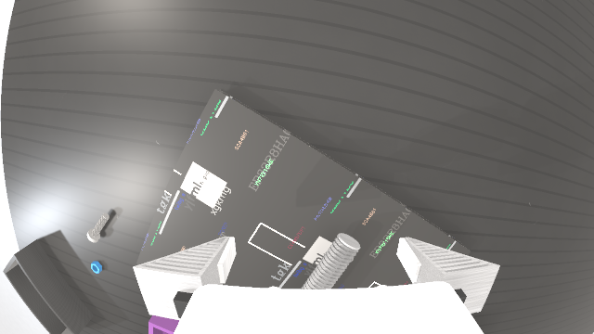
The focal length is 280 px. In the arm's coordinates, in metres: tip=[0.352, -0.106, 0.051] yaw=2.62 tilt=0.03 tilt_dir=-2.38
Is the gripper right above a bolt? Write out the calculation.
Bolt: at (332, 263)
Where the gripper would land: (314, 217)
Gap right in the picture: about 0.011 m
Gap up in the picture: about -0.021 m
Picture right, in the arm's axes = (cos(yaw), sin(yaw)) = (cos(2.62), sin(2.62)) = (-0.867, 0.498)
Picture up, in the arm's axes = (-sin(yaw), cos(yaw)) = (-0.498, -0.867)
Move = gap right * picture right + gap up * picture up = 0.011 * (-0.867, 0.498) + (-0.021) * (-0.498, -0.867) = (0.001, 0.024) m
Goal = tip + move = (0.352, -0.106) + (0.001, 0.024) = (0.353, -0.082) m
Distance to move = sqrt(0.001^2 + 0.024^2) = 0.024 m
Lined up (within 0.02 m)? 0.024 >= 0.02, so no
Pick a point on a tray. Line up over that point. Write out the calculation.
Tray: at (47, 289)
Where the gripper would land: (314, 217)
Gap right in the picture: about -0.250 m
Gap up in the picture: about -0.092 m
Picture right, in the arm's axes = (cos(yaw), sin(yaw)) = (cos(2.62), sin(2.62)) = (-0.867, 0.498)
Picture up, in the arm's axes = (-sin(yaw), cos(yaw)) = (-0.498, -0.867)
Move = gap right * picture right + gap up * picture up = -0.250 * (-0.867, 0.498) + (-0.092) * (-0.498, -0.867) = (0.263, -0.045) m
Goal = tip + move = (0.352, -0.106) + (0.263, -0.045) = (0.615, -0.151) m
Distance to move = sqrt(0.263^2 + (-0.045)^2) = 0.267 m
Lined up before moving (within 0.02 m)? 0.267 >= 0.02, so no
